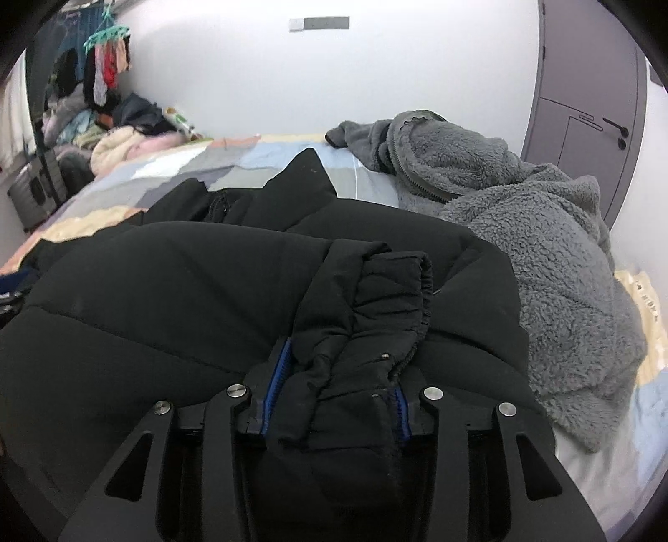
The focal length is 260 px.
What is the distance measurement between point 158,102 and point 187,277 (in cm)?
194.9

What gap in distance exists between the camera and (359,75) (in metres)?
1.082

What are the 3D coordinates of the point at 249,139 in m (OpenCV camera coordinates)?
(-0.226, -0.382, 0.603)

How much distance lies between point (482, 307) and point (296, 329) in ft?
0.287

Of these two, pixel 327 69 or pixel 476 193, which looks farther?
pixel 327 69

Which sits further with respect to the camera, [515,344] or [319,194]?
[319,194]

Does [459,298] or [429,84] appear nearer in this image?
[459,298]

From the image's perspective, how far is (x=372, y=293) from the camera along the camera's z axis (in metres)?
0.106

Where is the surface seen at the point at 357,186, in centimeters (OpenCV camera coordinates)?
(4.0, -14.4, 38.3)

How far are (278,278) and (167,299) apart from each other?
5.2 cm

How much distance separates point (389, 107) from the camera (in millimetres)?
1204

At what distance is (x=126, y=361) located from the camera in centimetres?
7.6

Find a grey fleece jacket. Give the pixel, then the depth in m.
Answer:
[522,217], 0.176 m

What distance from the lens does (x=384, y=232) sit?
0.157m

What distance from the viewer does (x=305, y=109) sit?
4.117ft

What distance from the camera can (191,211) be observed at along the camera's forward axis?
0.229m

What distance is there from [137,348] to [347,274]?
0.319ft

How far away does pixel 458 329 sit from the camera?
103mm
